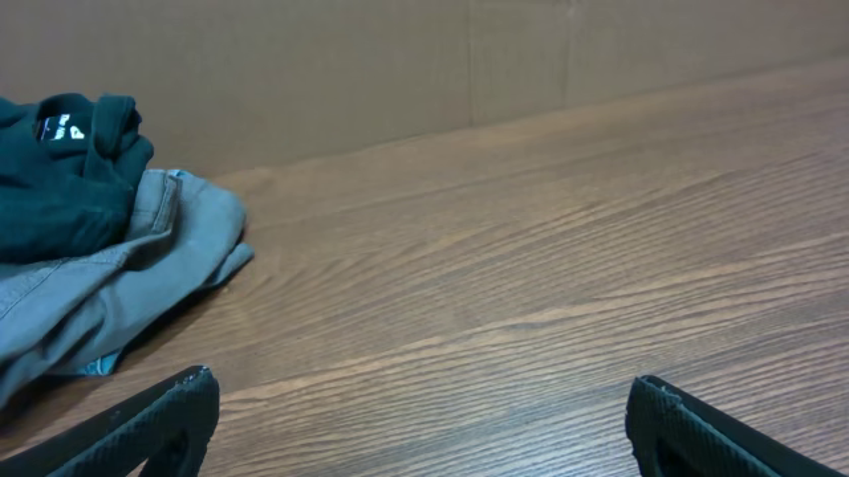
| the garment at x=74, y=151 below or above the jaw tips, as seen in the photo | Above. |
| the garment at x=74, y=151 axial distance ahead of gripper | 25 cm. |
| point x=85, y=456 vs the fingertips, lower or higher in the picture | Lower. |
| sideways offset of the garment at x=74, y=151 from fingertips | Left by 27 cm. |
